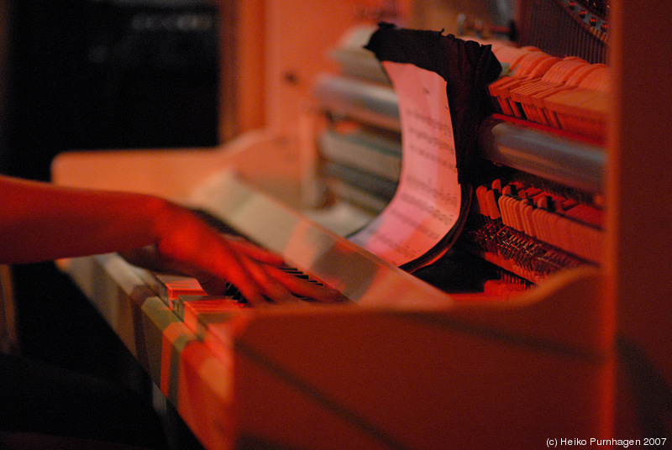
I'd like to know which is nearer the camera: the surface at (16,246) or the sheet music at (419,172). surface at (16,246)
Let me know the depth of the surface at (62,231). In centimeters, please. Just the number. 122.1
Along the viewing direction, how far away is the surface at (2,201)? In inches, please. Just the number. 46.7
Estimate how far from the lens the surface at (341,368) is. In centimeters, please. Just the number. 104.7
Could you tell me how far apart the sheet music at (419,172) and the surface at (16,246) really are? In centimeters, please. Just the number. 52.5
